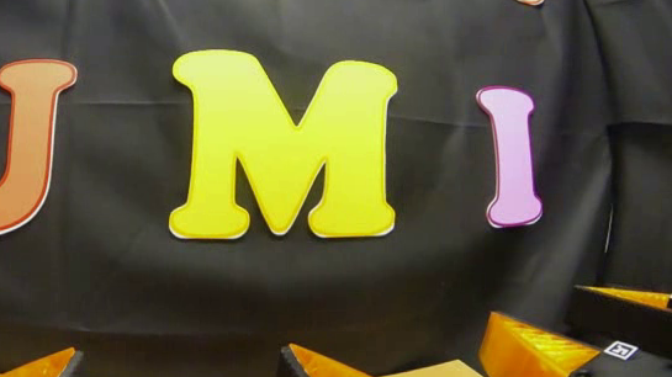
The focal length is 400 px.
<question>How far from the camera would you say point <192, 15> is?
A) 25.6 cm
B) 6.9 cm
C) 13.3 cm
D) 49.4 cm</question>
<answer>D</answer>
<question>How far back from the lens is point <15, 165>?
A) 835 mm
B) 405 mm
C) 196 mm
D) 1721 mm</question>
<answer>B</answer>
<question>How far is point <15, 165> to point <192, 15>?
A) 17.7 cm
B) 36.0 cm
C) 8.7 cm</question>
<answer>B</answer>
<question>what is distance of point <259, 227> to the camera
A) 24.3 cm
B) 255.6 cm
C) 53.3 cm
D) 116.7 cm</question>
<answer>C</answer>
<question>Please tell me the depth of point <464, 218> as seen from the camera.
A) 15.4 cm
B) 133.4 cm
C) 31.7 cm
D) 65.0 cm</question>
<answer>D</answer>
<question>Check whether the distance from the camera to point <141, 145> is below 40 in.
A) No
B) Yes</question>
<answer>B</answer>
